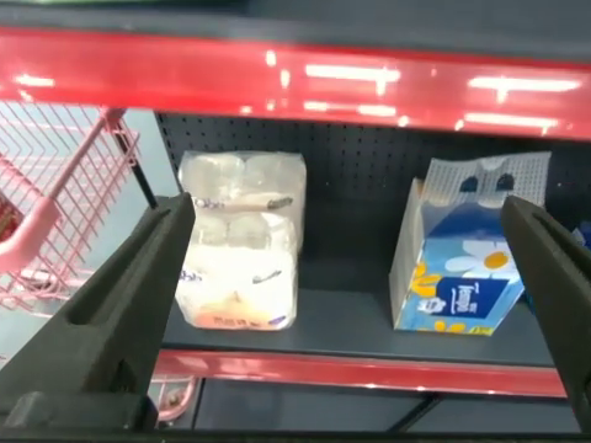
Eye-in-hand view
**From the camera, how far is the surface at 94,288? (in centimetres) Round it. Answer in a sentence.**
The range from the camera to the surface at 94,288 is 9 centimeters.

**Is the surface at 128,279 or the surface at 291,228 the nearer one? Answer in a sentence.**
In the depth comparison of the surface at 128,279 and the surface at 291,228, the closer one is the surface at 128,279.

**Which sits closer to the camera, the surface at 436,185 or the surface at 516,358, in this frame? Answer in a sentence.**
Between the surface at 436,185 and the surface at 516,358, the lens is nearest to the surface at 436,185.

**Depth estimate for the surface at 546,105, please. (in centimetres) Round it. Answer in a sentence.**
The camera sees the surface at 546,105 at a depth of 21 centimeters.

